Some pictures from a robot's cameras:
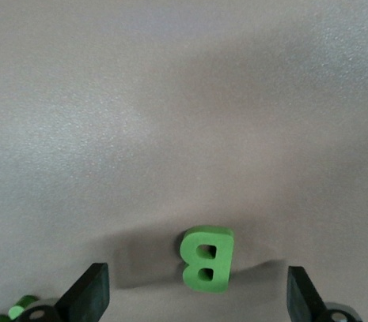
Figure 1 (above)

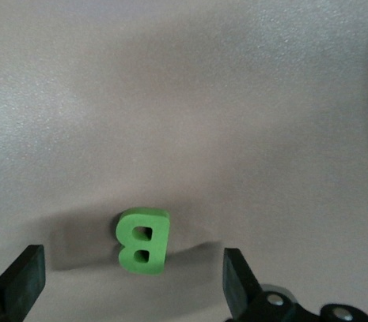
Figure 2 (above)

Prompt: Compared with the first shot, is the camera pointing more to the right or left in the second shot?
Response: right

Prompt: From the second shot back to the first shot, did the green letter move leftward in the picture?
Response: no

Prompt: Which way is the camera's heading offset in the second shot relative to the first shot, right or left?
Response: right

